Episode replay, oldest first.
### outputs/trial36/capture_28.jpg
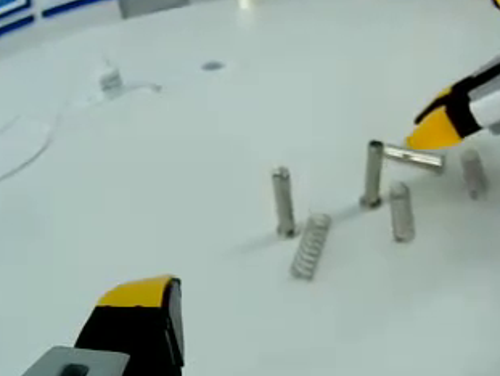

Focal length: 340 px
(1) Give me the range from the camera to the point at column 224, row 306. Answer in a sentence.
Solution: Seen from the camera, the point at column 224, row 306 lies at a depth of 21.8 centimetres.
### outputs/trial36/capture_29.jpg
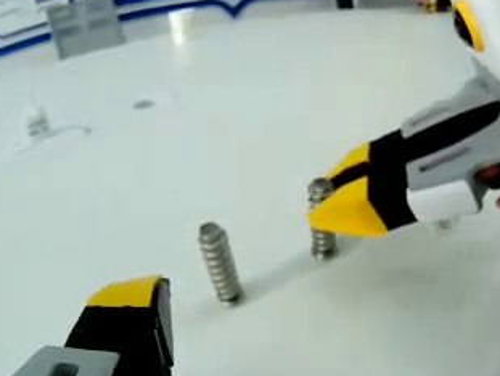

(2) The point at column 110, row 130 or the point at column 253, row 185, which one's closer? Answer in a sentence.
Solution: Looking at the point at column 253, row 185 and the point at column 110, row 130, the camera sits closer to the point at column 253, row 185.
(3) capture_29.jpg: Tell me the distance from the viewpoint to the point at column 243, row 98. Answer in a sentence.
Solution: The image puts the point at column 243, row 98 at a depth of 47.1 centimetres.
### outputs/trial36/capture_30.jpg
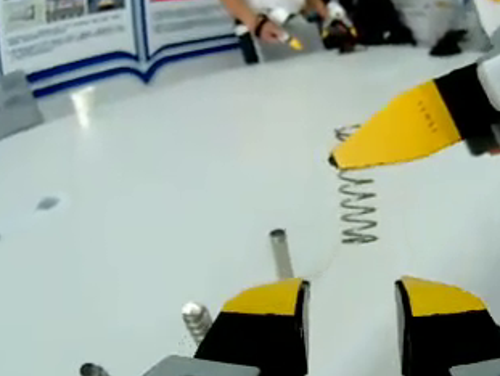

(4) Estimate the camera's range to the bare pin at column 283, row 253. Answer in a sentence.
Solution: The z-distance from the camera to the bare pin at column 283, row 253 is 23.1 centimetres.
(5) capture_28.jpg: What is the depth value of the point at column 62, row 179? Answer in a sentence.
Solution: The distance from the camera to the point at column 62, row 179 is 34.6 centimetres.
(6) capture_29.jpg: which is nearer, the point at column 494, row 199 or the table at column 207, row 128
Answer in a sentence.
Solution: In the depth comparison of the point at column 494, row 199 and the table at column 207, row 128, the closer one is the point at column 494, row 199.
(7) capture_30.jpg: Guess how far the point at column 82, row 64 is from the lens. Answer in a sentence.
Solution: Looking through the camera, the point at column 82, row 64 is about 190.5 centimetres away.
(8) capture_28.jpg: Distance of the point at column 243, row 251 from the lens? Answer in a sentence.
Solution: From the lens, the point at column 243, row 251 is about 25.0 centimetres away.
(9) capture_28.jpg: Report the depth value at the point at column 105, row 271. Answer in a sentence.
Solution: The depth of the point at column 105, row 271 is 24.8 centimetres.
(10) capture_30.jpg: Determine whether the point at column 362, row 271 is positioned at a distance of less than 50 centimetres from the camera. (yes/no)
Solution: Yes
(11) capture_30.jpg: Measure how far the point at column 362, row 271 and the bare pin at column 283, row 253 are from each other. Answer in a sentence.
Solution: The direct distance between the point at column 362, row 271 and the bare pin at column 283, row 253 works out to 7.5 centimetres.
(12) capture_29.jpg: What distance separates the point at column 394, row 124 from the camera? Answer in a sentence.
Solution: The point at column 394, row 124 sits 36.4 centimetres from the camera.
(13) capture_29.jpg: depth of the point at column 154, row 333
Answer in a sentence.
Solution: As far as I can tell, the point at column 154, row 333 is 8.4 centimetres from the camera.
